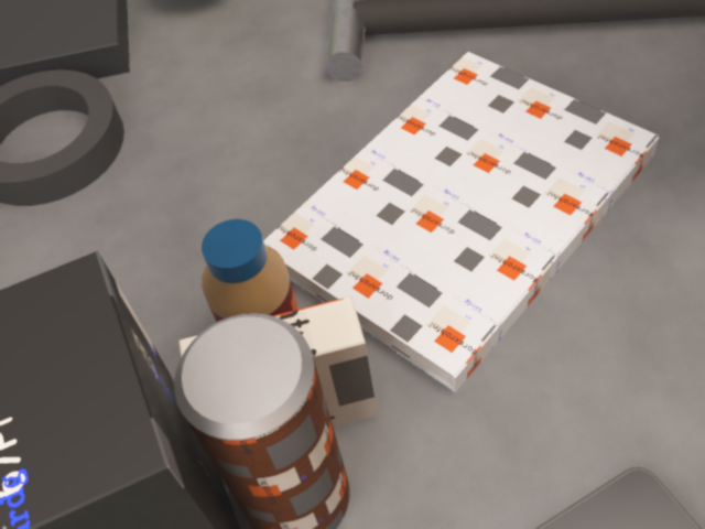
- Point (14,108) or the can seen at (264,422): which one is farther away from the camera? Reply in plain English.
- I'd go with point (14,108).
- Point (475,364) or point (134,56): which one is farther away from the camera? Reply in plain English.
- I'd go with point (134,56).
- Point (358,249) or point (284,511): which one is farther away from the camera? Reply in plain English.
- I'd go with point (358,249).
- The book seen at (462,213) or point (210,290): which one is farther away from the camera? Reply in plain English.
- I'd go with the book seen at (462,213).
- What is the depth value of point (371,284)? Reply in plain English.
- About 45.8 centimetres from the camera.
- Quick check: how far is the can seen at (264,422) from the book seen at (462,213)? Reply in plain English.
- They're about 23.4 centimetres apart.
